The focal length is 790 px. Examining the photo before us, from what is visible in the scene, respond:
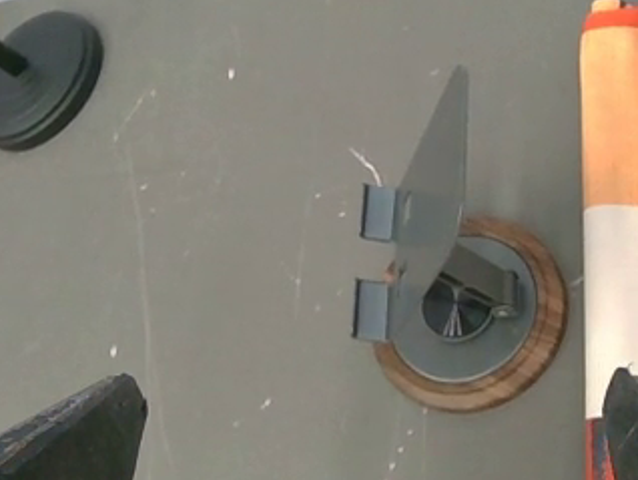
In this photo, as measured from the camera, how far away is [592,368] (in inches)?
12.24

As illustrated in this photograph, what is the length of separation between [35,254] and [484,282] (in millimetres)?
328

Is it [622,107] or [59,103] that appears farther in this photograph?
[59,103]

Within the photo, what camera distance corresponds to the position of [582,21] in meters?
0.398

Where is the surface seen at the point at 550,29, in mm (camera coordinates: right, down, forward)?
(121, -109, 406)

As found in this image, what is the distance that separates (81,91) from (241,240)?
196mm

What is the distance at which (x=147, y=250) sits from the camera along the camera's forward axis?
18.92 inches

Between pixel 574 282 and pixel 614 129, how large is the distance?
0.071 meters

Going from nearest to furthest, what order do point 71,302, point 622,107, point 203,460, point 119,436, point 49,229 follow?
point 119,436
point 622,107
point 203,460
point 71,302
point 49,229

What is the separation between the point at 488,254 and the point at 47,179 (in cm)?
33.0

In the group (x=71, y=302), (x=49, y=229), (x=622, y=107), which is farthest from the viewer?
(x=49, y=229)

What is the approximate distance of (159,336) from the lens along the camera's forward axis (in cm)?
44.8

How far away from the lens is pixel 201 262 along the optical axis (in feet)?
1.496

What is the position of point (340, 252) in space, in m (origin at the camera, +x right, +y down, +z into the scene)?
(0.012, 0.007, 0.412)

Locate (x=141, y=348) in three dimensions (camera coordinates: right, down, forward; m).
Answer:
(-0.099, 0.062, 0.451)

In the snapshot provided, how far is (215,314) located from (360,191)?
0.103 meters

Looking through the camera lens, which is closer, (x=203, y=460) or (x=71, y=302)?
(x=203, y=460)

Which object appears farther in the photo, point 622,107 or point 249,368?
point 249,368

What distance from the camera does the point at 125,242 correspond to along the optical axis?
19.39 inches

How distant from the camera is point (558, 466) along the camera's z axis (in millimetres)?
313

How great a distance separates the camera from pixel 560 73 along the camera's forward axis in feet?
1.285

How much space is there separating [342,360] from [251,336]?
0.189 feet

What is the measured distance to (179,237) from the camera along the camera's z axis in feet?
1.550
